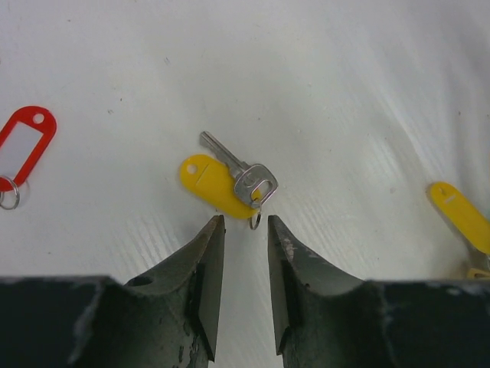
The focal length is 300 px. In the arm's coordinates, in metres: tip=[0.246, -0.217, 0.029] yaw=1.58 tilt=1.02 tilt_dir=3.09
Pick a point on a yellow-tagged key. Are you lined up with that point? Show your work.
Yellow-tagged key: at (230, 178)
Going straight down, the gripper lands at: (242, 222)
Error right in the picture ≈ -0.007 m
Error up in the picture ≈ 0.024 m
Picture right, in the arm's axes = (cos(yaw), sin(yaw)) = (cos(1.58), sin(1.58)) = (-0.009, 1.000)
Picture up, in the arm's axes = (-sin(yaw), cos(yaw)) = (-1.000, -0.009)
Move = error right * picture right + error up * picture up = -0.007 * (-0.009, 1.000) + 0.024 * (-1.000, -0.009) = (-0.024, -0.007) m
Target = tip + move = (0.246, -0.217) + (-0.024, -0.007) = (0.222, -0.224) m
Distance to move = sqrt((-0.024)^2 + (-0.007)^2) = 0.025 m
Lined up (within 0.02 m)? 0.025 >= 0.02, so no
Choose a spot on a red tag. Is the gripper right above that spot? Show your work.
Red tag: at (24, 146)
Going straight down, the gripper lands at: (242, 222)
Error right in the picture ≈ -0.116 m
Error up in the picture ≈ 0.040 m
Picture right, in the arm's axes = (cos(yaw), sin(yaw)) = (cos(1.58), sin(1.58)) = (-0.009, 1.000)
Picture up, in the arm's axes = (-sin(yaw), cos(yaw)) = (-1.000, -0.009)
Move = error right * picture right + error up * picture up = -0.116 * (-0.009, 1.000) + 0.040 * (-1.000, -0.009) = (-0.039, -0.116) m
Target = tip + move = (0.246, -0.217) + (-0.039, -0.116) = (0.207, -0.333) m
Distance to move = sqrt((-0.039)^2 + (-0.116)^2) = 0.122 m
Lined up (within 0.02 m)? 0.122 >= 0.02, so no
